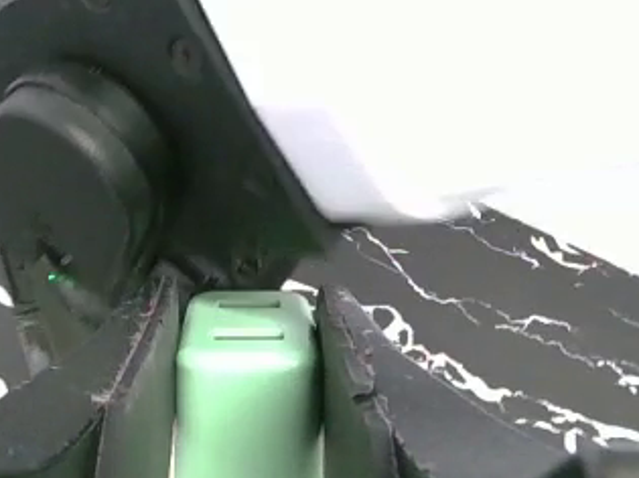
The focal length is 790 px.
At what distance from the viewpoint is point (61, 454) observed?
6.8 centimetres

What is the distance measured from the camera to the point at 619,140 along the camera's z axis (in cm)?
10.1

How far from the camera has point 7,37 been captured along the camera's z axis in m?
0.136

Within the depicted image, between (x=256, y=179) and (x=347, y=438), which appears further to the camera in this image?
(x=256, y=179)

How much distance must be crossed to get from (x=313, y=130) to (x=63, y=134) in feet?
0.133

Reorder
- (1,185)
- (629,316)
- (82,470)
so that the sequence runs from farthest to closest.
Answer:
(629,316) > (1,185) > (82,470)

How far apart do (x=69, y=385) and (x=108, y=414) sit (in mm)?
11

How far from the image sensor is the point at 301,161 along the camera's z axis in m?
0.122

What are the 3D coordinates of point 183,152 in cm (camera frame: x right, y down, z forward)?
(-2.3, -1.5, 13.1)

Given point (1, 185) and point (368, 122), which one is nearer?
point (368, 122)

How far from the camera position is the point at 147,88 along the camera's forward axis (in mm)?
125

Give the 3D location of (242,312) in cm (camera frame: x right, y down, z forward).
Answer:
(-1.3, 1.2, 13.3)

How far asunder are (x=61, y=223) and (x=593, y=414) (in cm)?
34.6

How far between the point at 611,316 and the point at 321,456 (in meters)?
0.366

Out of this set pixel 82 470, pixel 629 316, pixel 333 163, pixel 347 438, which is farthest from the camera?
pixel 629 316

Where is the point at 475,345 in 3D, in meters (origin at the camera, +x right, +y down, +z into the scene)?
(0.083, 0.057, 0.433)

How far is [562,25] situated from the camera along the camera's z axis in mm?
93

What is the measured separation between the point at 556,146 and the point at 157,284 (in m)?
0.074

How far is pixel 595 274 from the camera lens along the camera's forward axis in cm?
47.3

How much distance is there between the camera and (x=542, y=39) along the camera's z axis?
0.312ft

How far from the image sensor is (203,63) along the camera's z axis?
114mm

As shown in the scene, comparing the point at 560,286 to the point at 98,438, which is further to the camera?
the point at 560,286
